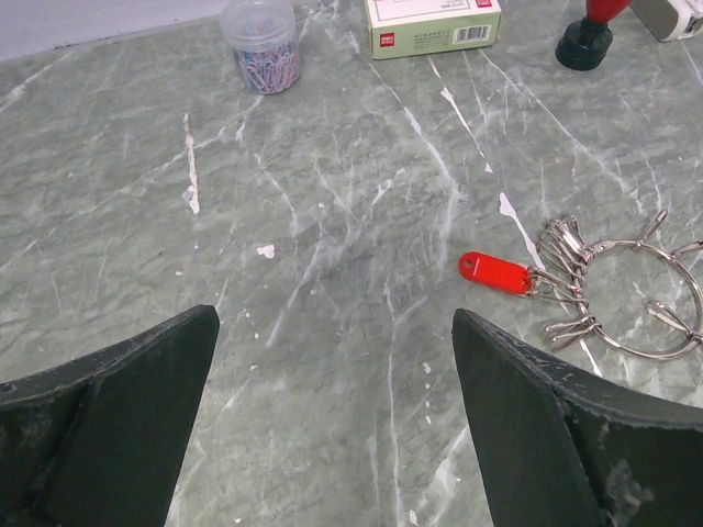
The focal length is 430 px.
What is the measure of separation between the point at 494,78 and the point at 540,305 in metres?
0.21

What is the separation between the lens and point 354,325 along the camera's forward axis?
280 mm

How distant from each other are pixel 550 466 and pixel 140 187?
339mm

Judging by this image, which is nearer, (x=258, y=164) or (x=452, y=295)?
(x=452, y=295)

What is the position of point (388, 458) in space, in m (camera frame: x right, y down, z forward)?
(0.022, 0.110, 0.245)

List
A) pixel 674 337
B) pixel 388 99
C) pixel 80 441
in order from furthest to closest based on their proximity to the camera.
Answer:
pixel 388 99, pixel 674 337, pixel 80 441

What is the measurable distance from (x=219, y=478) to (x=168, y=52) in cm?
37.4

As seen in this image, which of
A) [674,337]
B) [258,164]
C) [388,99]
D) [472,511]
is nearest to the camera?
[472,511]

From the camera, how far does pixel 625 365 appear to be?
0.867ft

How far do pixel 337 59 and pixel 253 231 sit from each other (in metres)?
0.19

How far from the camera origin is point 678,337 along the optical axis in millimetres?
271

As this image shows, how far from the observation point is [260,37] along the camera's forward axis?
331 millimetres

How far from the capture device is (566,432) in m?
0.08

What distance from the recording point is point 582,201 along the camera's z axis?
0.32 m

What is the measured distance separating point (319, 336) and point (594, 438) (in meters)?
0.22

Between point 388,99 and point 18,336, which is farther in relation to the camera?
point 388,99

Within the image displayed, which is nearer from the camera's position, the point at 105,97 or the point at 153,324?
the point at 153,324

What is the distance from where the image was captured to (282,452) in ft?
0.81

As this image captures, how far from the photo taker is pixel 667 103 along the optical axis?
35.8 cm

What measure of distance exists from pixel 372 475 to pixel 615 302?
193mm

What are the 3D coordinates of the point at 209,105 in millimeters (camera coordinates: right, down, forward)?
(-122, -139, 370)

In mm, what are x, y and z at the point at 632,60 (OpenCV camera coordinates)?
(253, -185, 382)

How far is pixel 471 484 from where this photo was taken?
238 mm
